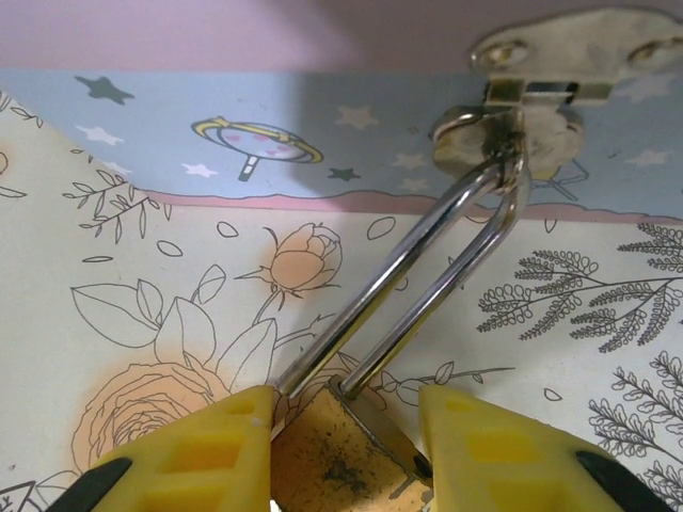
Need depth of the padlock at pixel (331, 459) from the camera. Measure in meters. 0.086m.
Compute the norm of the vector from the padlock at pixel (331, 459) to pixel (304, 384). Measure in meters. 0.018m.
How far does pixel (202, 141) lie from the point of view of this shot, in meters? 0.073m.
